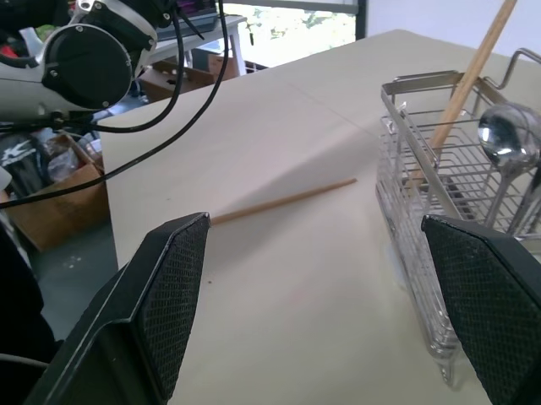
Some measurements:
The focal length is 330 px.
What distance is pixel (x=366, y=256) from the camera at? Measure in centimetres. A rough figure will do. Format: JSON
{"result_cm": 33}
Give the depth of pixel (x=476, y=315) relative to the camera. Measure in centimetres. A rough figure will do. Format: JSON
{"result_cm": 7}
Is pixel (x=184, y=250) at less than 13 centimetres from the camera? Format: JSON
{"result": true}
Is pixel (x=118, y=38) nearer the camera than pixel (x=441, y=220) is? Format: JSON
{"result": false}
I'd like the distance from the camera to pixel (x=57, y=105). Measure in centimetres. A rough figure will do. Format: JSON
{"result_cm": 26}
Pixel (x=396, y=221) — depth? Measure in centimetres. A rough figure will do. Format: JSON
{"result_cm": 32}
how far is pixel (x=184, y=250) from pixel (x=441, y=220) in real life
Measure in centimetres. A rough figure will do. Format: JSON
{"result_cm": 7}
